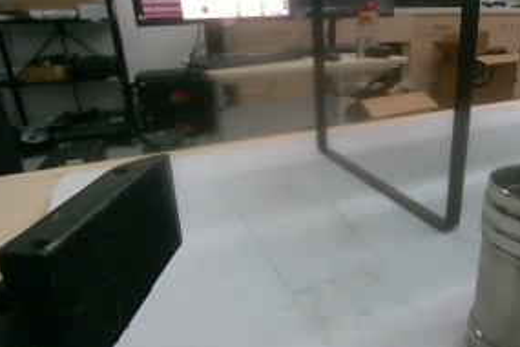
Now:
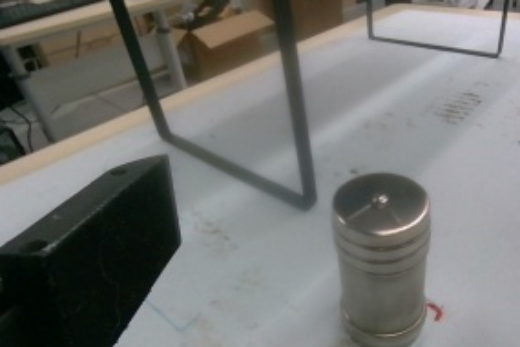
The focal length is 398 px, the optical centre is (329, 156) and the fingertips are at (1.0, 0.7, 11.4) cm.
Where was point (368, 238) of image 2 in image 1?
out of view
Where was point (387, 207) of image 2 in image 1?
out of view
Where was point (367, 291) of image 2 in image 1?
[511, 286]
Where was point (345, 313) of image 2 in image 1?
[474, 327]
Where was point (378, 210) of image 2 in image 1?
out of view
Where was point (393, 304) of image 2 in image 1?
out of view
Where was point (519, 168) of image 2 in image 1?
out of view
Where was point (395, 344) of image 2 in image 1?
out of view
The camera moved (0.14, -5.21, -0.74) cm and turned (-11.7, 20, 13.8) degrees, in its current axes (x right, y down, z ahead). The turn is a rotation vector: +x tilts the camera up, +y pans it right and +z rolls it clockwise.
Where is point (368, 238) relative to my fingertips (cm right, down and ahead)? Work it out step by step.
Match in image 1: out of view, so can't triangulate
Depth ≈ 14.9 cm
Right of the camera = (x − centre x) × depth ÷ focal length = (368 − 329) × 14.9 ÷ 398 = 1.5 cm
Down from the camera = (y − centre y) × depth ÷ focal length = (238 − 156) × 14.9 ÷ 398 = 3.1 cm
From the fingertips = (right, down, depth) − fingertips = (1.5, 3.1, 14.9) − (1.0, 0.7, 11.4) = (0.5, 2.4, 3.5) cm
Would closing now pinch that exact spot? no
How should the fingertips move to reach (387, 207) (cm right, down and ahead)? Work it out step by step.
Match in image 1: out of view, so can't triangulate
Depth ≈ 15.9 cm
Right of the camera = (x − centre x) × depth ÷ focal length = (387 − 329) × 15.9 ÷ 398 = 2.3 cm
Down from the camera = (y − centre y) × depth ÷ focal length = (207 − 156) × 15.9 ÷ 398 = 2.0 cm
From the fingertips = (right, down, depth) − fingertips = (2.3, 2.0, 15.9) − (1.0, 0.7, 11.4) = (1.3, 1.3, 4.5) cm
Would closing now pinch that exact spot? no
